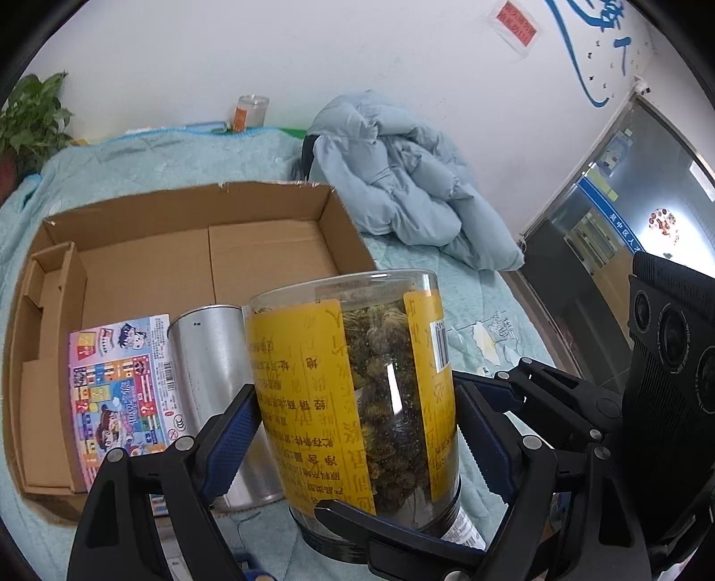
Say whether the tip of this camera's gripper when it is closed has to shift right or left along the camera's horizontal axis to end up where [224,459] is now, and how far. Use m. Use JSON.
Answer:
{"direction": "left", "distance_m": 0.044}

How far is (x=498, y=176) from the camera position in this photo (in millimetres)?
1234

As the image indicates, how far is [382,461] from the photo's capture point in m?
0.081

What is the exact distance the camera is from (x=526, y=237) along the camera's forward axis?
1.986 m

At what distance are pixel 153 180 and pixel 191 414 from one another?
1.542 feet

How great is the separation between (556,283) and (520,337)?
1983 mm

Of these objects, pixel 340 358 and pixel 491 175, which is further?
pixel 491 175

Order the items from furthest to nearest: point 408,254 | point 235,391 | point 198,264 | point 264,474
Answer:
point 408,254 → point 198,264 → point 235,391 → point 264,474

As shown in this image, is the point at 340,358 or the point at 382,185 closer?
the point at 340,358

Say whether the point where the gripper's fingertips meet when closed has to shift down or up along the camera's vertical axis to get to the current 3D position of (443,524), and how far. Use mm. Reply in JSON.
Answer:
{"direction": "down", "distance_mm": 53}

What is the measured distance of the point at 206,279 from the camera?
29.9 centimetres

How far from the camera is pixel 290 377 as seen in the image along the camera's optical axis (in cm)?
8.7

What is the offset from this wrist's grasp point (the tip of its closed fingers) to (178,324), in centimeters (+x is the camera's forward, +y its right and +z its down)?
(5.7, -14.5, -2.3)

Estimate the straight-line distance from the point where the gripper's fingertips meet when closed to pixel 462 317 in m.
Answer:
0.361

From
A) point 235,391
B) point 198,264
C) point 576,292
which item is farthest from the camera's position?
point 576,292

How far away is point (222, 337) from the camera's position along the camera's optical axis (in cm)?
19.5

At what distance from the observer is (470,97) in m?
0.743

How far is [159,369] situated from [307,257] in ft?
0.779

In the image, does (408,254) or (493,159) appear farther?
(493,159)

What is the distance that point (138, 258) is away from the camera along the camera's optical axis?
0.271 m

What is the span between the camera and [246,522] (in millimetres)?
184

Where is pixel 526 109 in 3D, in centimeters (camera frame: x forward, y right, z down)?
(84.0, 78.3, -93.1)

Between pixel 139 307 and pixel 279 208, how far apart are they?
0.223m

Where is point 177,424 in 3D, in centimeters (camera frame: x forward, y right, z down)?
(18.2, -15.4, 9.9)

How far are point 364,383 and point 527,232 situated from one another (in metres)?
2.468

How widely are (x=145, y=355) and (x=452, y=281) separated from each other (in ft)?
1.596

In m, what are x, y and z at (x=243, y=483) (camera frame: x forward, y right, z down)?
(0.148, -0.078, 0.119)
